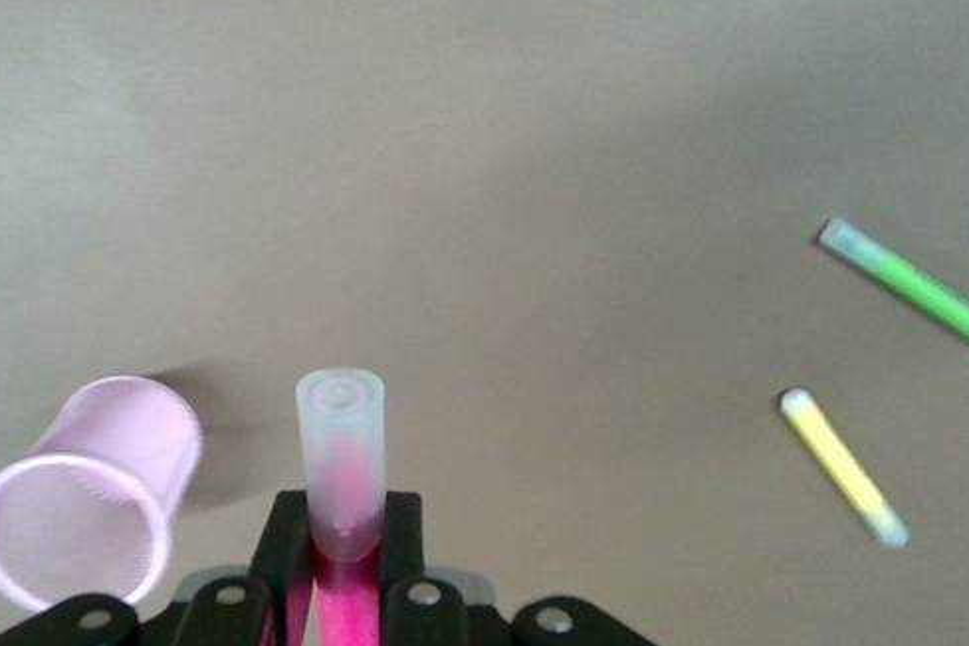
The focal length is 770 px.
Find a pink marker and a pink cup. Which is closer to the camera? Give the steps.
Pink marker: pixel (337, 399), depth ≈ 14.4 cm
Pink cup: pixel (74, 518), depth ≈ 43.0 cm
Comparison: 14.4 < 43.0
Closer to the camera: pink marker
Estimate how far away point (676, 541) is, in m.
0.49
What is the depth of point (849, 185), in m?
0.42
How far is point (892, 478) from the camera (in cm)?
47.9
